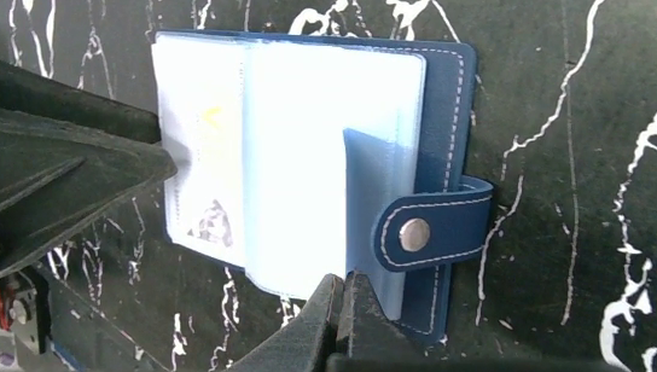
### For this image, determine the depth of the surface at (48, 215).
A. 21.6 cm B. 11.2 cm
A. 21.6 cm

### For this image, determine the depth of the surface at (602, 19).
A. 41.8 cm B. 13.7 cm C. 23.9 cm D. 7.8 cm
B. 13.7 cm

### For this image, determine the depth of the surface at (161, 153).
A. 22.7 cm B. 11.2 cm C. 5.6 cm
A. 22.7 cm

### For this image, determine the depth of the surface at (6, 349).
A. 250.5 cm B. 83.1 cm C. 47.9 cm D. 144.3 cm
C. 47.9 cm

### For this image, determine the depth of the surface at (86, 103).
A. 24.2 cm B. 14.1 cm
A. 24.2 cm

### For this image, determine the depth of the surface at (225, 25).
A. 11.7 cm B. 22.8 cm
B. 22.8 cm

